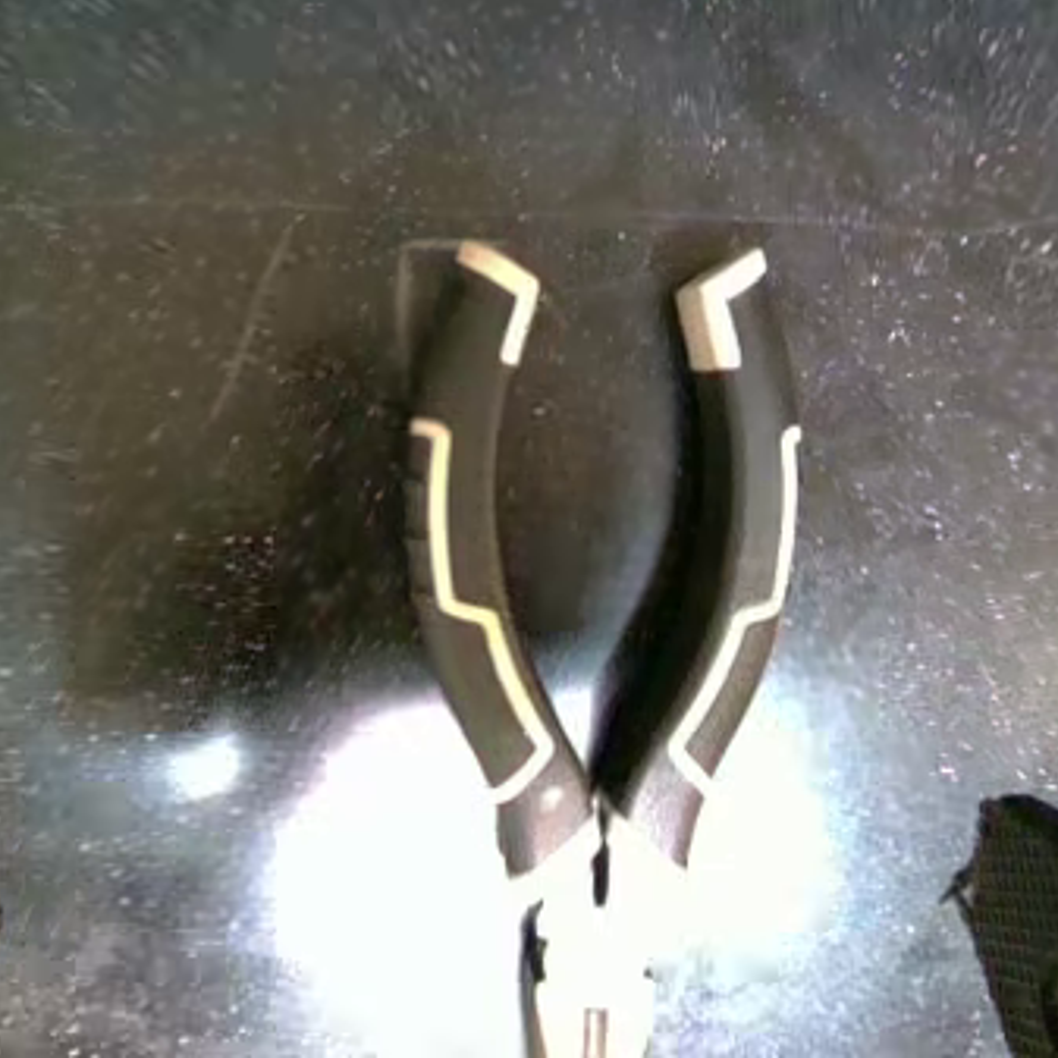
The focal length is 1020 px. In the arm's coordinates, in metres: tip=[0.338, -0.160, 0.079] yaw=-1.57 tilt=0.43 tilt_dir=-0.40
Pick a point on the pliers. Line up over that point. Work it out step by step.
Pliers: at (463, 585)
Going straight down, the gripper lands at: (411, 690)
Gap right in the image ~ 0.006 m
Gap up in the image ~ 0.019 m
Image right, in the arm's axes = (cos(yaw), sin(yaw)) = (cos(-1.57), sin(-1.57)) = (0.001, -1.000)
Image up, in the arm's axes = (-sin(yaw), cos(yaw)) = (1.000, 0.001)
Move = gap right * image right + gap up * image up = 0.006 * (0.001, -1.000) + 0.019 * (1.000, 0.001) = (0.019, -0.006) m
Goal = tip + move = (0.338, -0.160) + (0.019, -0.006) = (0.357, -0.166) m
Distance to move = sqrt(0.019**2 + (-0.006)**2) = 0.01992 m
Already lined up (within 0.02 m)? 0.01992 < 0.02, so yes
